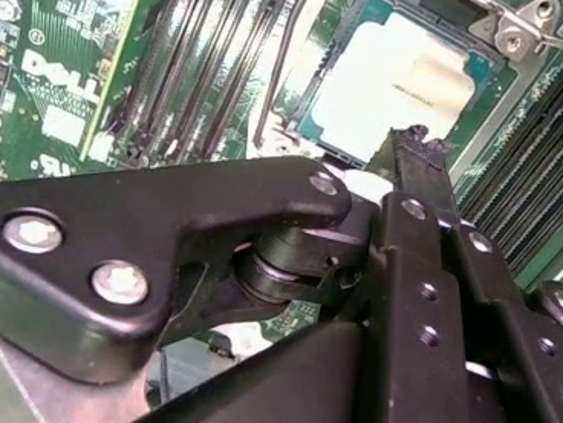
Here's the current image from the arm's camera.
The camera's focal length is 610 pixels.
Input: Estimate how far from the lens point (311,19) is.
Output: 18.9 cm
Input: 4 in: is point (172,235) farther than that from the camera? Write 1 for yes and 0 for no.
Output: 0
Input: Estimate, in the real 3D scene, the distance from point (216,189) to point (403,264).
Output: 3.2 cm
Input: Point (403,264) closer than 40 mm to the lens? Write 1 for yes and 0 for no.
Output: 0
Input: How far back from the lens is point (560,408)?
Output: 7.8 cm
